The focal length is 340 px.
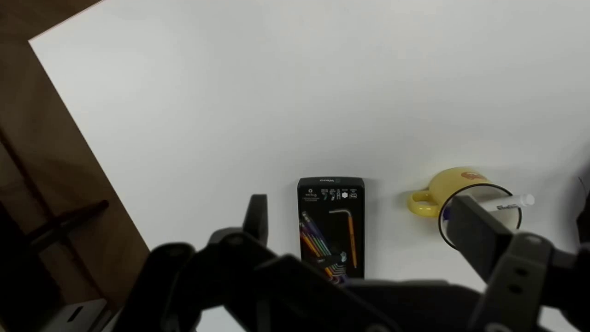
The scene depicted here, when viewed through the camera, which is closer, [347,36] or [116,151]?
[347,36]

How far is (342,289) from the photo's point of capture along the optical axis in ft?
0.28

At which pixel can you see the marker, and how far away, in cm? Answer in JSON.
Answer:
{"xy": [514, 202], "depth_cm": 38.9}

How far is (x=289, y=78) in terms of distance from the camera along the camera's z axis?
1.557 feet

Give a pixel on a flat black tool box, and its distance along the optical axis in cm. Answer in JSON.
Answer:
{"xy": [330, 234], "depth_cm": 50.7}

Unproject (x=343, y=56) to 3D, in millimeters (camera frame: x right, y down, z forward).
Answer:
(62, -150, 458)

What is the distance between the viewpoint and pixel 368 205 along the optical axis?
0.52 meters

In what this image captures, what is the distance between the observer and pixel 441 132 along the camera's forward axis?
47.4 centimetres

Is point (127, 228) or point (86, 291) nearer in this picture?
point (127, 228)

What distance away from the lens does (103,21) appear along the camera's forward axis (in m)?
0.48

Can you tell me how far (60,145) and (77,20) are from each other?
1.17m

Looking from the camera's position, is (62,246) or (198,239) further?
(62,246)

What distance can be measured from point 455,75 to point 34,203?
178.6cm

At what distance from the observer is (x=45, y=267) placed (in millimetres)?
1623

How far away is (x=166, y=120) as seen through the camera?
1.695 feet

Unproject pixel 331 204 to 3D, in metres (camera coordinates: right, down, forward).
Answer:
(0.050, 0.054, 0.492)

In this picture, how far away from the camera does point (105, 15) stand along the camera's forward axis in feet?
1.57

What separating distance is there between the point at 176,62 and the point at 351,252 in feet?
1.24

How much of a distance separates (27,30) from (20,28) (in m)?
0.03
